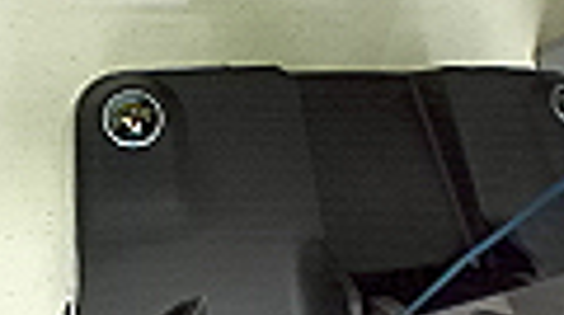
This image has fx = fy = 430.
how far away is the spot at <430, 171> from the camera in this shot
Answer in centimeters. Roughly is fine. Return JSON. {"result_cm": 52}
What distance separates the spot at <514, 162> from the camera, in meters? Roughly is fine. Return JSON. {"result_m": 0.52}
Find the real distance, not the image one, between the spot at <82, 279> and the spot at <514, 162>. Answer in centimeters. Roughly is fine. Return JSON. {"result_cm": 48}
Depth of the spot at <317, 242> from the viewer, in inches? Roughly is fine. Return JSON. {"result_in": 16}
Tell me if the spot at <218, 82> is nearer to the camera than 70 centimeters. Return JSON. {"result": true}
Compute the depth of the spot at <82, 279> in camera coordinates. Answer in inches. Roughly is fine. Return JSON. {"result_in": 14}
